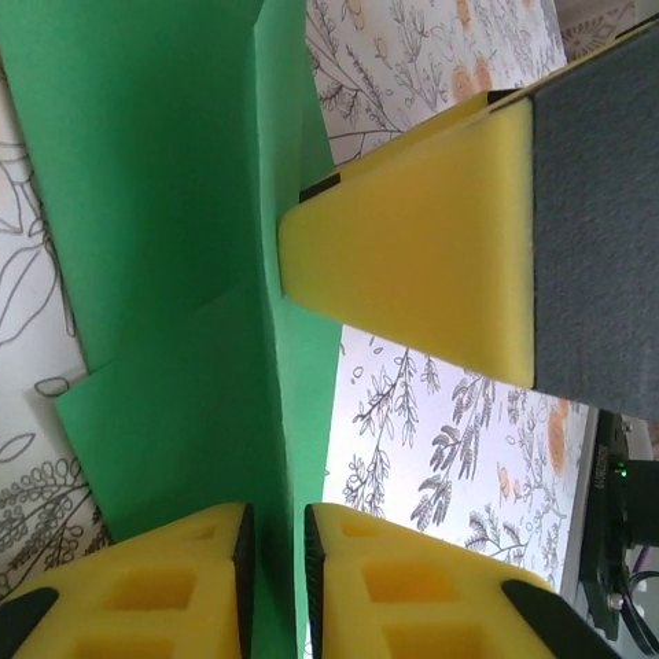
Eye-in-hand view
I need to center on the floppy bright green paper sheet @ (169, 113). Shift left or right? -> Left
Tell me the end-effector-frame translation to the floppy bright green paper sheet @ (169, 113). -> Left: 0.8 inches, up: 2.6 inches, forward: 1.4 inches
